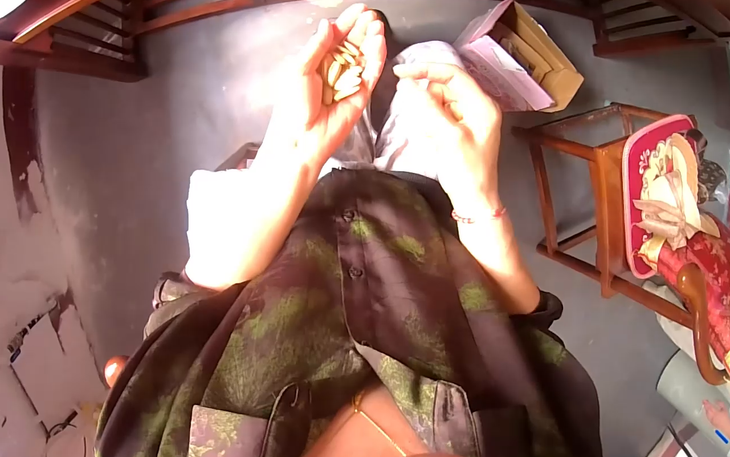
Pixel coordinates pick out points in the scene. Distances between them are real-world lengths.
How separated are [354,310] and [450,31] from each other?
97.2cm

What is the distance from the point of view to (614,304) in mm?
1227

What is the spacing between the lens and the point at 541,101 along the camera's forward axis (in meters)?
0.763

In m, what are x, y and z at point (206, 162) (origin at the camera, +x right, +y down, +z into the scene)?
(-0.463, -0.200, 0.945)

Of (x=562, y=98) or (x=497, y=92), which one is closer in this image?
(x=562, y=98)

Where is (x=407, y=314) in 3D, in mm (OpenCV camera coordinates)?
(33, 66, 264)

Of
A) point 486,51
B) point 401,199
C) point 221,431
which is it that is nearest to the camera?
point 221,431

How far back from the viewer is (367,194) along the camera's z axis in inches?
14.75

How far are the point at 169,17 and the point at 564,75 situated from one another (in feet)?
3.709

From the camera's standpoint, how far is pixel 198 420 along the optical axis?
0.172m

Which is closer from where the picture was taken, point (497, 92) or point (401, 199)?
point (401, 199)

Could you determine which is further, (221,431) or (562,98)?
(562,98)

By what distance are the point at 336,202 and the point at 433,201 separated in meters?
0.106

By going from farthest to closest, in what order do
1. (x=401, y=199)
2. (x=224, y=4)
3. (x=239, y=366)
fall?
(x=224, y=4)
(x=401, y=199)
(x=239, y=366)

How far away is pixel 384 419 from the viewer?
196 millimetres

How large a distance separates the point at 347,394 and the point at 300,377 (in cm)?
3.2

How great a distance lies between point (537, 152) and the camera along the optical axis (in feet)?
3.193

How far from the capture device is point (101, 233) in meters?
0.940

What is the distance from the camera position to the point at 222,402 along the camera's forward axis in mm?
196

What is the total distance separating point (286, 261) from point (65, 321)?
1.173m

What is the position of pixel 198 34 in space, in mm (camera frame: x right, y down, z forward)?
(-481, -588, 843)

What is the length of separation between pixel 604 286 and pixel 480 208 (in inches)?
28.77

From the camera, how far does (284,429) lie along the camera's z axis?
16.5 centimetres
